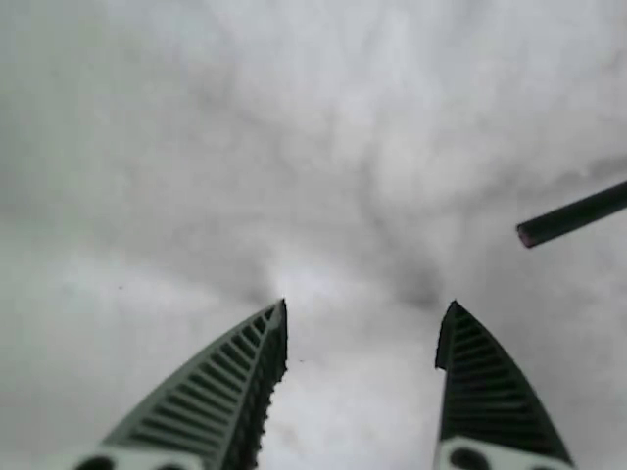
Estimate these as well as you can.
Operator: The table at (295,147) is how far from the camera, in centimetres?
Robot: approximately 9.7 centimetres
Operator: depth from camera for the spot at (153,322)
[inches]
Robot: approximately 5.0 inches
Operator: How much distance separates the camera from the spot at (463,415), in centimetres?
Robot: approximately 8.2 centimetres
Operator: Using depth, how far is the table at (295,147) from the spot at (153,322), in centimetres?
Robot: approximately 6.8 centimetres
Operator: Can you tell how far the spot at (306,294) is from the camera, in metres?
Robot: approximately 0.122 metres
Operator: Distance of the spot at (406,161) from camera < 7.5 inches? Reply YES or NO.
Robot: YES
